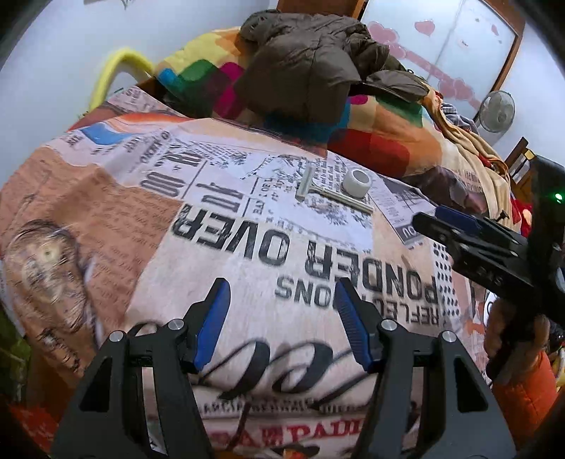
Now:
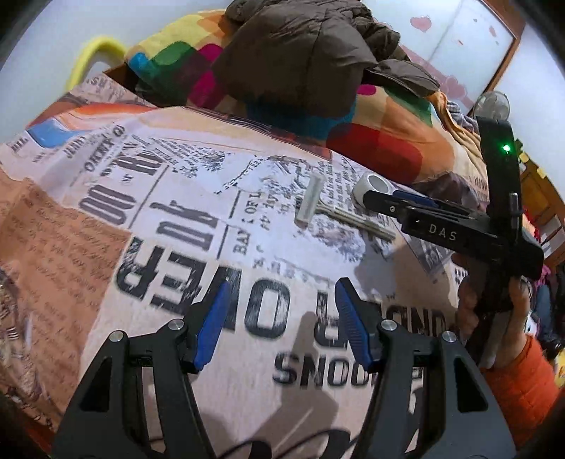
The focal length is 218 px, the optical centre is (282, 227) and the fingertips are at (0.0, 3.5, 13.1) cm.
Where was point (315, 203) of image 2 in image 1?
[309, 185]
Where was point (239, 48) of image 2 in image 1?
[254, 74]
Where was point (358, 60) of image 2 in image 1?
[343, 80]
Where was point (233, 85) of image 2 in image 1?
[251, 103]
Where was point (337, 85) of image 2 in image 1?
[329, 101]
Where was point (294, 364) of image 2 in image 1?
[290, 284]
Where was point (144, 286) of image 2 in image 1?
[193, 232]
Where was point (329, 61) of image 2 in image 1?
[322, 82]
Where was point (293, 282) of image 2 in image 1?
[292, 233]
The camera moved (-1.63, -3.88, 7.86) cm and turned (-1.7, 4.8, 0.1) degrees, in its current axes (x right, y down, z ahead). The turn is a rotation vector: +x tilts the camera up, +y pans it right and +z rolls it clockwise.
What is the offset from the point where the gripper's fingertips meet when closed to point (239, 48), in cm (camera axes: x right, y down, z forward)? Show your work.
Match in image 1: (254, 74)
Lens distortion: too large to triangulate
Depth by eye ≈ 19.6 cm
Right of the camera ≈ -5.3 cm
Down from the camera ≈ -22.0 cm
From the fingertips = (right, down, depth) - fingertips = (-5.3, -22.0, 19.6) - (0.0, 3.5, 13.1) = (-5.3, -25.5, 6.5) cm
Between the fingers? no
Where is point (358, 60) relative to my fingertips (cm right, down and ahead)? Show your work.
Match in image 1: (343, 80)
Lens distortion: too large to triangulate
Depth by eye ≈ 17.6 cm
Right of the camera ≈ 8.4 cm
Down from the camera ≈ -18.4 cm
From the fingertips = (right, down, depth) - fingertips = (8.4, -18.4, 17.6) - (0.0, 3.5, 13.1) = (8.4, -21.9, 4.5) cm
Between the fingers? no
